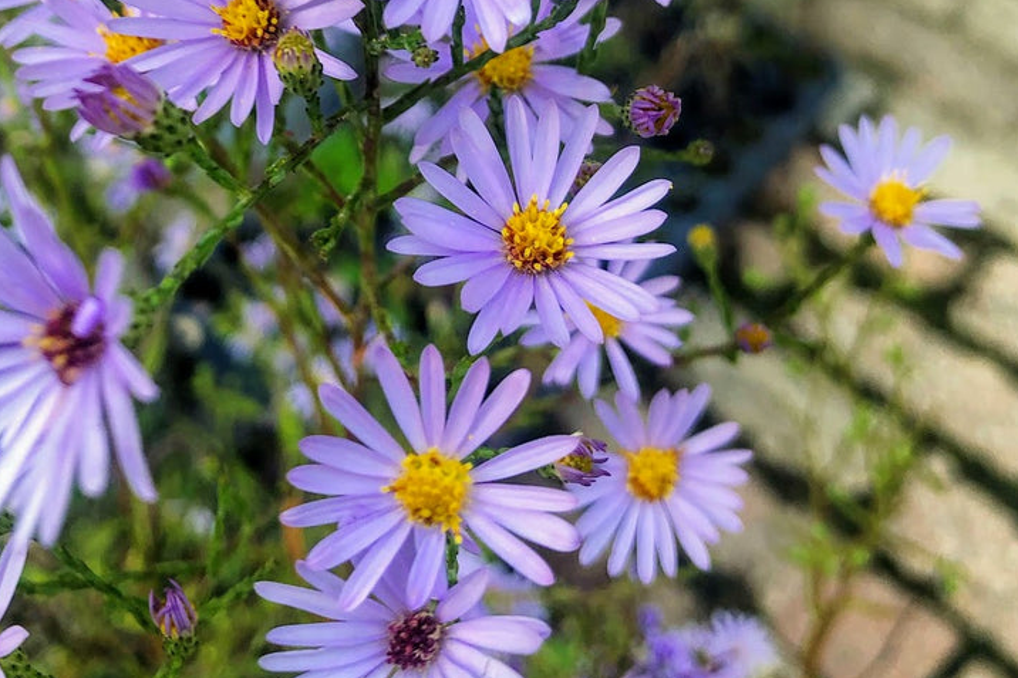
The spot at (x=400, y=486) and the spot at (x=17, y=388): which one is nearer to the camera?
spot at (x=17, y=388)

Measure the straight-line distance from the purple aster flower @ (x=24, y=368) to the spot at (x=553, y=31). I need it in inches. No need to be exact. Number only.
3

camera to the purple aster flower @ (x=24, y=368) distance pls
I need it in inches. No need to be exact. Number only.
6

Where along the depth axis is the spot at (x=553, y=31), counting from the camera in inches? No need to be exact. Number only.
8

